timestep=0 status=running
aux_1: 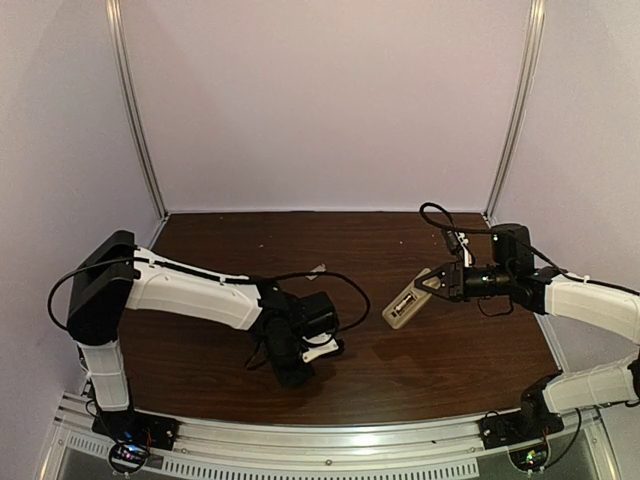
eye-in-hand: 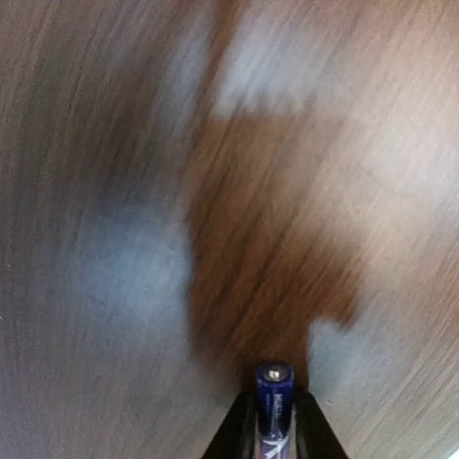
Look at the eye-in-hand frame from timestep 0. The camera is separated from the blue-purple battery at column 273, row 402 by 0.082m.
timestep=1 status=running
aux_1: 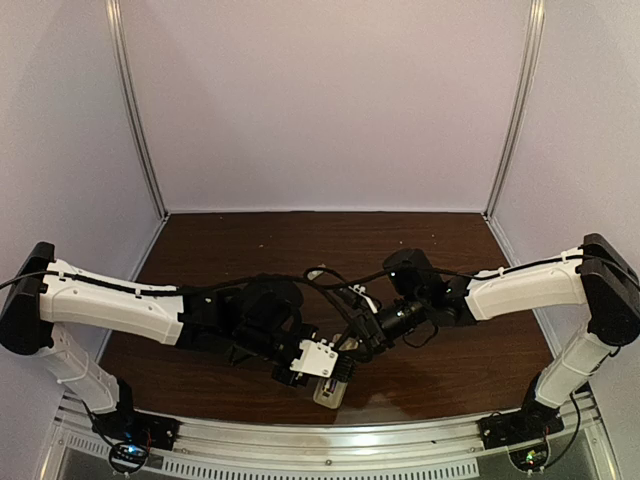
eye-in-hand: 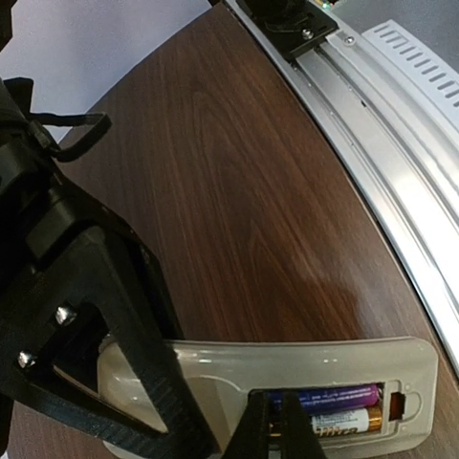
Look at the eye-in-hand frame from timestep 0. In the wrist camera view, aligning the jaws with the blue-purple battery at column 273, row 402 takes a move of 0.000m to the left and 0.011m up.
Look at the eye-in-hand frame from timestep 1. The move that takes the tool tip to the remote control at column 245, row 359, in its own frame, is 0.010m to the left, 0.010m up and 0.012m forward.
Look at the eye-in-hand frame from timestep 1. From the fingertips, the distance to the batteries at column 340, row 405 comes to 0.025m.
